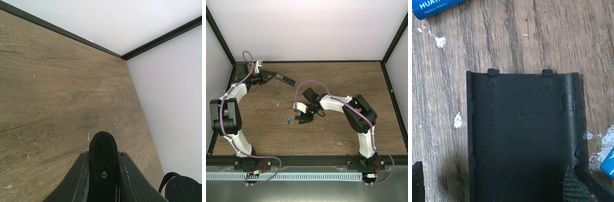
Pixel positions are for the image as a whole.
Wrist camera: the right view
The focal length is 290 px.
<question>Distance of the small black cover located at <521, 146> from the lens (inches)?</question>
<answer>~4.0 in</answer>
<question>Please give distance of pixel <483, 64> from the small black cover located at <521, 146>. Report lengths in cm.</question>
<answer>~3.4 cm</answer>
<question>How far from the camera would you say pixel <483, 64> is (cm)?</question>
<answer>~10.9 cm</answer>
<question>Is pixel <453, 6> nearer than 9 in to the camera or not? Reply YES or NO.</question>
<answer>YES</answer>
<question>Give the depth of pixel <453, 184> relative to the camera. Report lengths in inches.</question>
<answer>~4.3 in</answer>
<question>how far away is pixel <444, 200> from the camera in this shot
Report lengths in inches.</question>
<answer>~4.3 in</answer>
